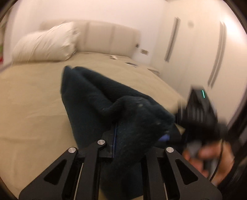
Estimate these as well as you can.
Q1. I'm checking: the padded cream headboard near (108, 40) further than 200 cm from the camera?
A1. No.

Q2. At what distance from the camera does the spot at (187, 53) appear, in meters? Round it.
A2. About 1.18 m.

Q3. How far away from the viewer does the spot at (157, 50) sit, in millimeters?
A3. About 1880 mm.

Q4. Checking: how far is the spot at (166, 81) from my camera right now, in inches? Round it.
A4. About 67 in.

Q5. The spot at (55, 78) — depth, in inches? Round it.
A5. About 19 in.

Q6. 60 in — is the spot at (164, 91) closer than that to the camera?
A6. Yes.

